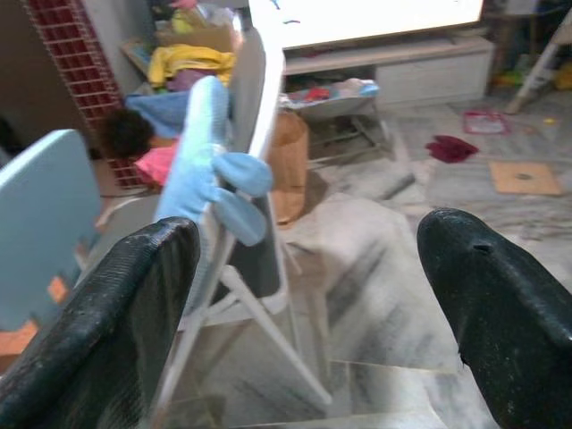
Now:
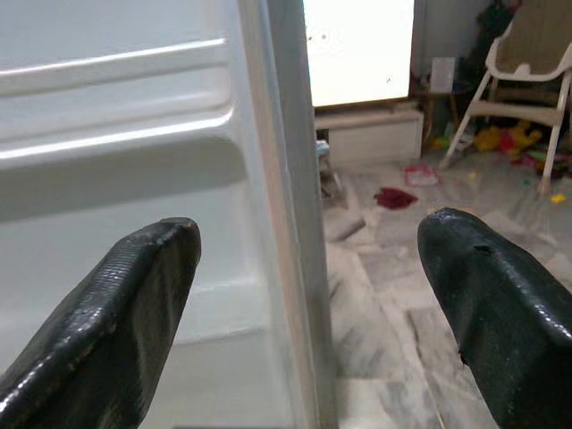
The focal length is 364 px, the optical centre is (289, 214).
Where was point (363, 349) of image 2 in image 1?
[409, 332]
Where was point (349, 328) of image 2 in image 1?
[393, 305]
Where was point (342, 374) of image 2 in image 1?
[385, 359]
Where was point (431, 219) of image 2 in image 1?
on the gripper
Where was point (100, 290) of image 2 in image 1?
on the gripper
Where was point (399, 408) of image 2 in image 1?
[450, 406]
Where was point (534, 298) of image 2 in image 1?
on the gripper
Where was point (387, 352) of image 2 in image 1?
[437, 337]
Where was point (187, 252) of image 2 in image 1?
on the gripper
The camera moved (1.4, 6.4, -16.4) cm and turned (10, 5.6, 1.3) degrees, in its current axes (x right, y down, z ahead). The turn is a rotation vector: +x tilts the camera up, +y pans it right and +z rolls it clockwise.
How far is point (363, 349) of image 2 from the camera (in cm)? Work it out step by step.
In image 1: (409, 332)
Lens distortion: small
Without the rotation = (409, 332) rotated by (-10, -5.6, -1.3) degrees = (381, 400)
Disparity in y = 400 - 349 = 51 px
Pixels from centre = 400 - 214 = 186 px
Depth = (focal length * move down - pixels from centre * move ahead) / disparity = (364 * 6.4 - 186 * (-16.4)) / 51 = (2329.6 - (-3050.4)) / 51 = 5380 / 51 = 105.5 cm
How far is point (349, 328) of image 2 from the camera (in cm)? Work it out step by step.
In image 1: (393, 305)
Lens distortion: small
Without the rotation = (393, 305) rotated by (-10, -5.6, -1.3) degrees = (363, 371)
Disparity in y = 371 - 328 = 43 px
Pixels from centre = 371 - 214 = 157 px
Depth = (focal length * move down - pixels from centre * move ahead) / disparity = (364 * 6.4 - 157 * (-16.4)) / 43 = (2329.6 - (-2574.8)) / 43 = 4904.4 / 43 = 114.1 cm
